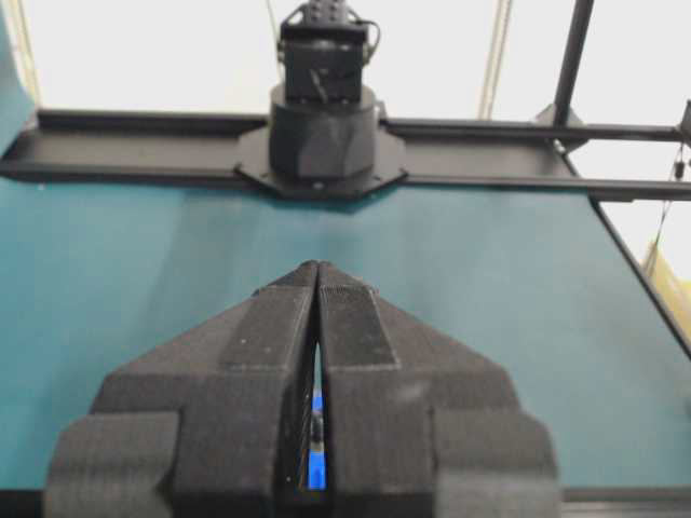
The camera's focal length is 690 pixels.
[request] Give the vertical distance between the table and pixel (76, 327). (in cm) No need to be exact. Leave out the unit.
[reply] 0
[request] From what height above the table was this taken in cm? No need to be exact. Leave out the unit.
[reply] 37
